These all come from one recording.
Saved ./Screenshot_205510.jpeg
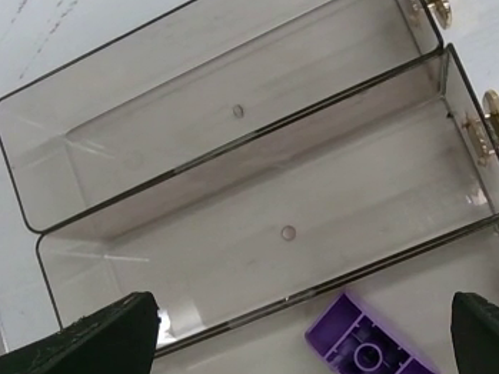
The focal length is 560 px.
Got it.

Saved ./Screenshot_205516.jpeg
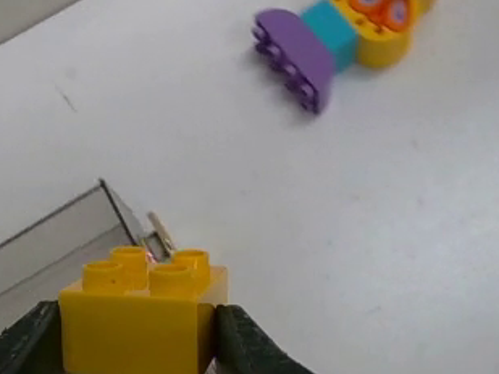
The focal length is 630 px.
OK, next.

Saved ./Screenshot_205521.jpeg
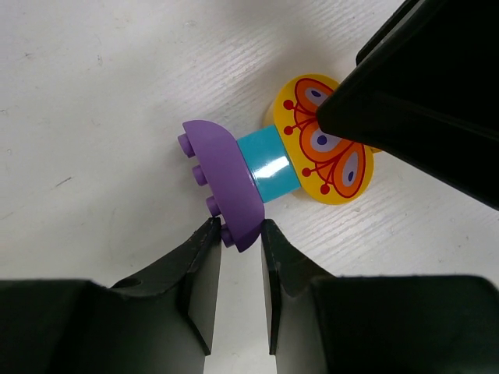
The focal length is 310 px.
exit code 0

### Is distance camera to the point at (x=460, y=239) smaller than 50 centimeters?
Yep

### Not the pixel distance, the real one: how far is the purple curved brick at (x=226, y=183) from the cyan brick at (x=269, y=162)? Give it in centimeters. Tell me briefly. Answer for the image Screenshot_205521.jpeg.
Looks like 2.1 centimeters.

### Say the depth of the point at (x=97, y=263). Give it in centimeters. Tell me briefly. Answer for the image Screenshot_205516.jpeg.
14.1 centimeters.

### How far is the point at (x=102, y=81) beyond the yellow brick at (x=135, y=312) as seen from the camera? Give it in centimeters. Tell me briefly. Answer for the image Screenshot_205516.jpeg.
Looks like 28.5 centimeters.

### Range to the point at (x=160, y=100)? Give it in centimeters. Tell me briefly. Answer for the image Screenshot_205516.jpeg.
About 40.6 centimeters.

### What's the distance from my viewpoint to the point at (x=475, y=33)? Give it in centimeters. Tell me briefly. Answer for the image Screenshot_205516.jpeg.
Maybe 40.3 centimeters.

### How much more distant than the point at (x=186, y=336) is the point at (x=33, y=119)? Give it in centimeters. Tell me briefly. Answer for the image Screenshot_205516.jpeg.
Approximately 28.3 centimeters.

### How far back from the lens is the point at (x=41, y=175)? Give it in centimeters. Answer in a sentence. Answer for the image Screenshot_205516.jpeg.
I'd estimate 39.6 centimeters.

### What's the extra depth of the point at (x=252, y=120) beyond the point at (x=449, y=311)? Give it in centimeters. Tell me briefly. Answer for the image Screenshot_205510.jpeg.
Roughly 5.3 centimeters farther from the camera.

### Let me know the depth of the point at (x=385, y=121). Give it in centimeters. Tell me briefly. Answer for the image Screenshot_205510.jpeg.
About 31.0 centimeters.

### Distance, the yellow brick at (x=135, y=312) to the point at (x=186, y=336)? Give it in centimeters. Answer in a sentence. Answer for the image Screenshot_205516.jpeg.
My estimate is 1.2 centimeters.

